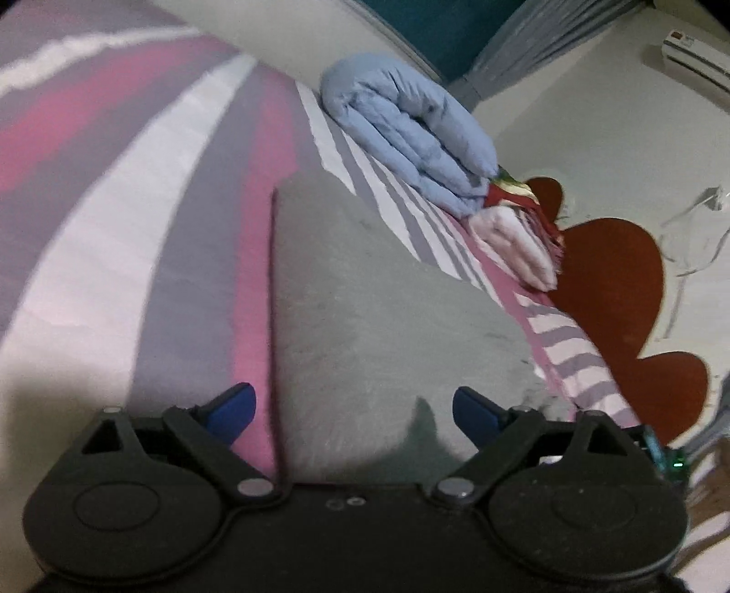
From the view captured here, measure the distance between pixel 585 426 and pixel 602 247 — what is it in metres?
1.38

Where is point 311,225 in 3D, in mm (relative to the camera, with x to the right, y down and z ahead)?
(-30, -55, 213)

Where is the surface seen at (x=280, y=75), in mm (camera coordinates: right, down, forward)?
(-220, -662, 772)

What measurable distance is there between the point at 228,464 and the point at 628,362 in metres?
1.28

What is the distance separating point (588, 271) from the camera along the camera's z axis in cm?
111.2

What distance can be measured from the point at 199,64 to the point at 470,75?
153.8 centimetres

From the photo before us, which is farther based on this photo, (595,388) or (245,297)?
(595,388)

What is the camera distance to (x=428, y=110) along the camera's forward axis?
0.73 m

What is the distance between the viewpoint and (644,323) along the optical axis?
0.89 m

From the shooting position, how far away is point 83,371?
0.285 feet

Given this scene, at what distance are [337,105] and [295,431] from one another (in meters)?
0.77

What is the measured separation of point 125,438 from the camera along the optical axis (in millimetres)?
67

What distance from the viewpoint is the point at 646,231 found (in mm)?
944

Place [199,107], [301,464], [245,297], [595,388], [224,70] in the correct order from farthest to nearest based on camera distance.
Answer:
[595,388]
[224,70]
[199,107]
[245,297]
[301,464]

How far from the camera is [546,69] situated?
1.41 m

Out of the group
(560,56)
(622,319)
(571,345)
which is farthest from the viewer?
(560,56)

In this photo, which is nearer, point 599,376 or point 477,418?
point 477,418

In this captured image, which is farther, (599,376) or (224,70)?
(599,376)

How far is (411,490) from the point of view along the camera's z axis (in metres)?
0.06

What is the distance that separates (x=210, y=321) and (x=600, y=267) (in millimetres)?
1379

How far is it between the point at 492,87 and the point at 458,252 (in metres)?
1.41

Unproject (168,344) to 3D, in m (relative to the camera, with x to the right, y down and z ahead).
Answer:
(-0.076, 0.013, 0.121)

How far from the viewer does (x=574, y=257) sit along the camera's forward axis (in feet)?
3.84
